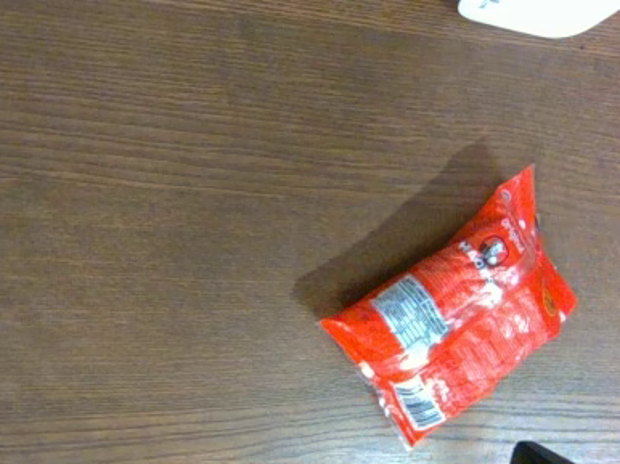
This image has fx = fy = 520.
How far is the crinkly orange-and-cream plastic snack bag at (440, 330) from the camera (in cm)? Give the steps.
Real size ~ 13.8 cm
Endpoints: (372, 382), (543, 252)
Size in the image = sqrt((543 - 372)**2 + (382 - 252)**2) = 215 px
Distance = focal length * real size / size in the image = 520 * 13.8 / 215 = 33.4 cm
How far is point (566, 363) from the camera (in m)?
0.376
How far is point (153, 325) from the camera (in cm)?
31.9
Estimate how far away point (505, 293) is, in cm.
31.4
